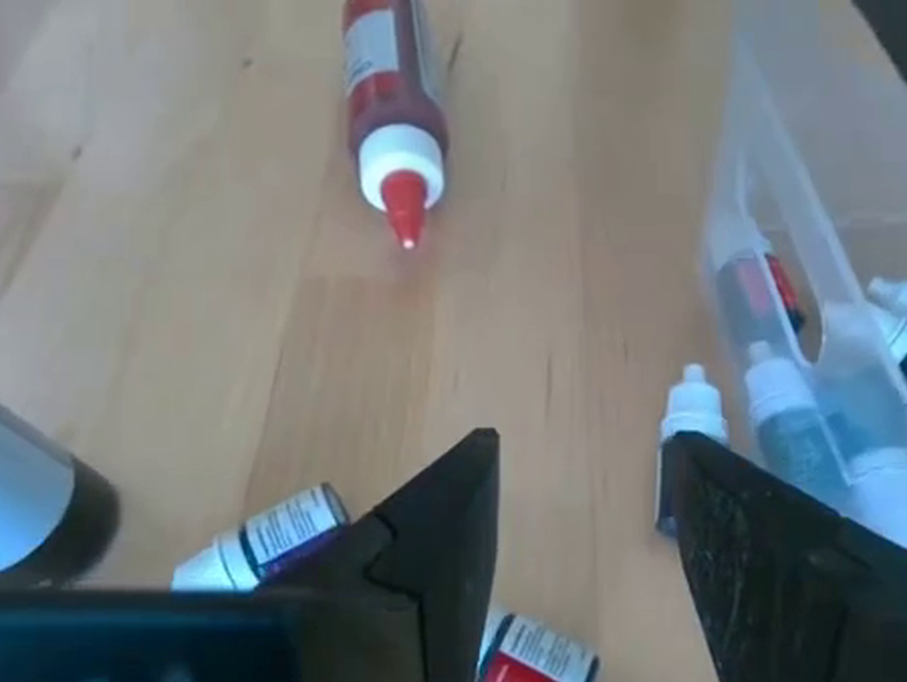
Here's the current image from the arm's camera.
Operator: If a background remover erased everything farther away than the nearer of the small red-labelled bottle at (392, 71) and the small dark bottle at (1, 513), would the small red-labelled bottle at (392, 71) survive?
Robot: no
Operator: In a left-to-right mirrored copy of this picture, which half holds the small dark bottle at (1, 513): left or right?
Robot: right
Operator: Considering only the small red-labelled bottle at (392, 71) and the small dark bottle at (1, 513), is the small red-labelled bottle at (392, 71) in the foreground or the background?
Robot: the background
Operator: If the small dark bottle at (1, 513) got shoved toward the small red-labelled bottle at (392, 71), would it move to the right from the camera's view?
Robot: yes
